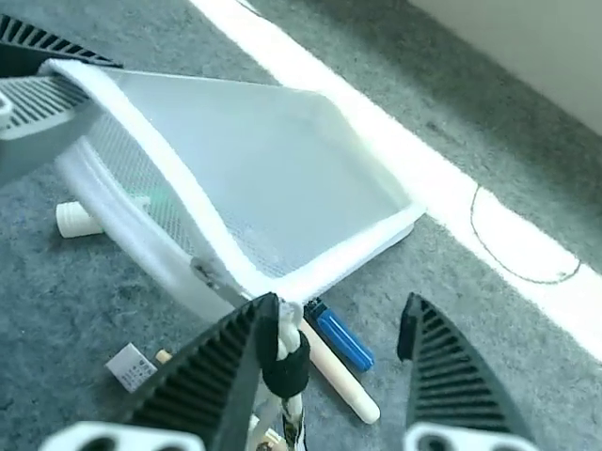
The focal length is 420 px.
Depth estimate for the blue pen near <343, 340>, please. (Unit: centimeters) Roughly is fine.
The camera is 24 centimeters from the blue pen near <343, 340>.

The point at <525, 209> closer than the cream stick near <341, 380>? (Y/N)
N

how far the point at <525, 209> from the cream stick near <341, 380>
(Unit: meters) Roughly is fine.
About 0.21 meters, straight-line.

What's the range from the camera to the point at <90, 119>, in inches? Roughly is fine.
6 inches.

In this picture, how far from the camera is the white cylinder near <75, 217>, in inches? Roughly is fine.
9 inches or so.

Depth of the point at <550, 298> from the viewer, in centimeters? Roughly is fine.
Roughly 30 centimeters.

